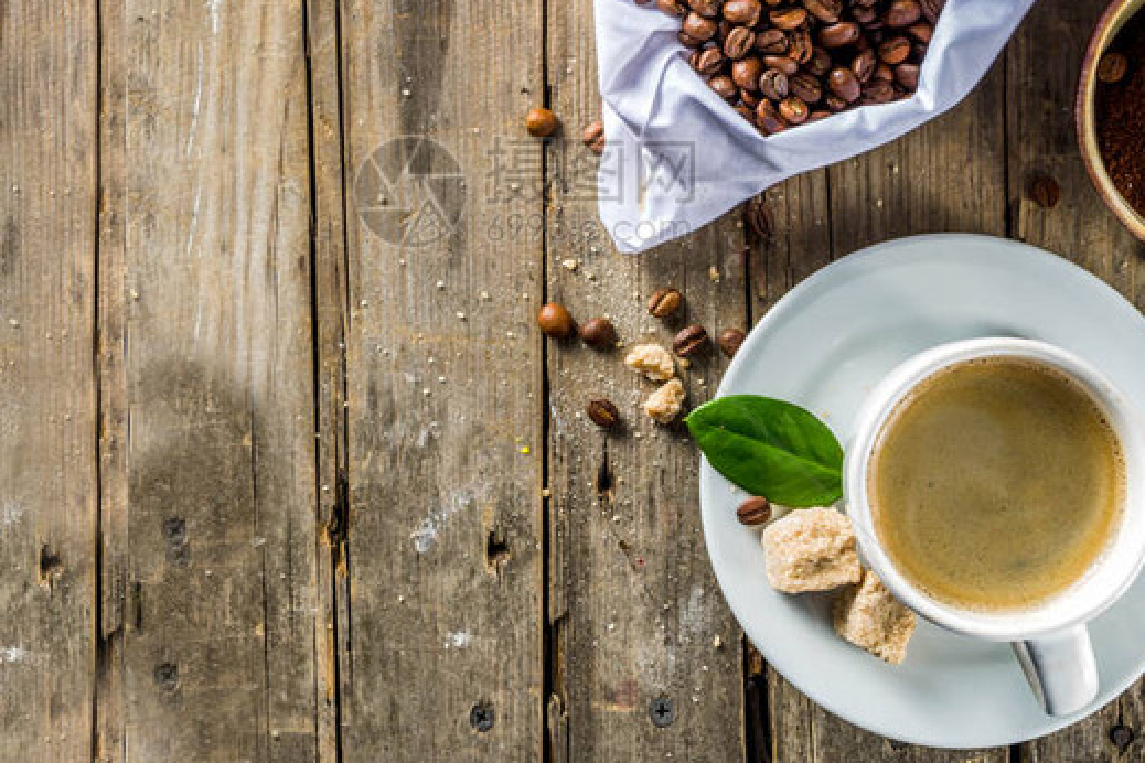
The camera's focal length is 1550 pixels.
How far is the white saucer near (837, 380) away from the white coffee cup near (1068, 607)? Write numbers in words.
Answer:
Eight centimetres.
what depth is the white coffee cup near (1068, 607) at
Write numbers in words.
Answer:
Forty-one centimetres.
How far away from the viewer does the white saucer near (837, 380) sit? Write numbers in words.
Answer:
Forty-four centimetres.
